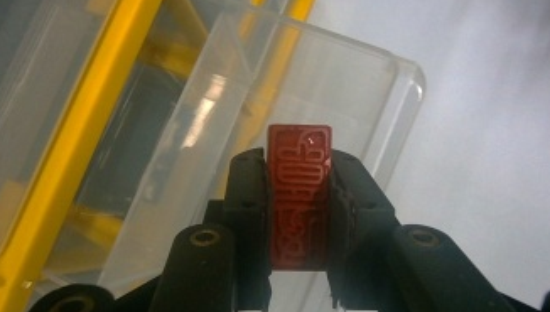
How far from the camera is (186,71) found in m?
0.219

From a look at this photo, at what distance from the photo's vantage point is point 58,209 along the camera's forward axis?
117 millimetres

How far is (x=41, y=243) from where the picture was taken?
0.376 ft

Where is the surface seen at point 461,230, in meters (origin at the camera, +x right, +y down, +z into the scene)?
(0.151, 0.060, 0.300)

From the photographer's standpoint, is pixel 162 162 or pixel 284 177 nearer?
pixel 284 177

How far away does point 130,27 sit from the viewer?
126mm

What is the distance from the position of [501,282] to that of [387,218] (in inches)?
10.94

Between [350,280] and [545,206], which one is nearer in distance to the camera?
[350,280]

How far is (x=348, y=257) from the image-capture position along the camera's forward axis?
0.076 meters

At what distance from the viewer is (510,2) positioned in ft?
1.088

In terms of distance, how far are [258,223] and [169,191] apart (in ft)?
0.247

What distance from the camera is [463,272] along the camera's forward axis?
62mm

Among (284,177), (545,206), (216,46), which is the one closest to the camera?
(284,177)

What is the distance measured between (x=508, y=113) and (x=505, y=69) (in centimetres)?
3.9

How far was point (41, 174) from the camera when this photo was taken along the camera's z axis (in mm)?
114

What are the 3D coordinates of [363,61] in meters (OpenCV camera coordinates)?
(0.032, -0.034, 0.136)

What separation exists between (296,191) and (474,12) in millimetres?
324
